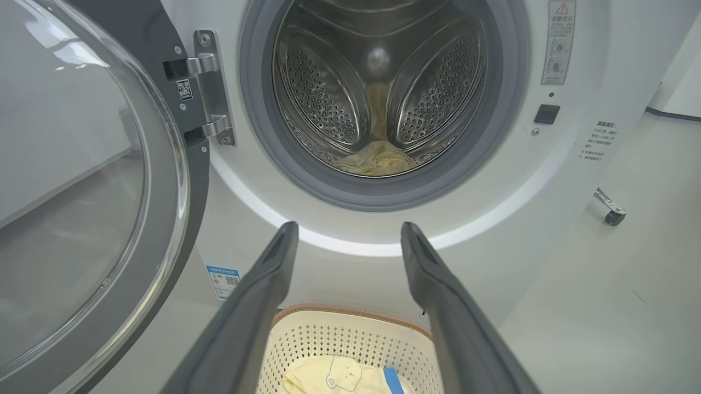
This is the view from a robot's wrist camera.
Determine the additional camera distance of the spot at (165, 322) over the spot at (578, 166).
A: 435 millimetres B: 211 millimetres
B
Is the spot at (610, 224) less than 2000 millimetres away from where the picture was taken?
A: Yes B: No
A
What is the distance between the spot at (195, 174) and the spot at (165, 322), measured point to point?
A: 412 millimetres B: 618 millimetres
A
Work out how far the spot at (210, 69) is from the camera's viewpoint.
A: 467 millimetres B: 305 millimetres
B
in the picture how much farther away the spot at (637, 216) is than the spot at (195, 174)
A: 641 millimetres B: 338 millimetres C: 1214 millimetres D: 178 millimetres
A
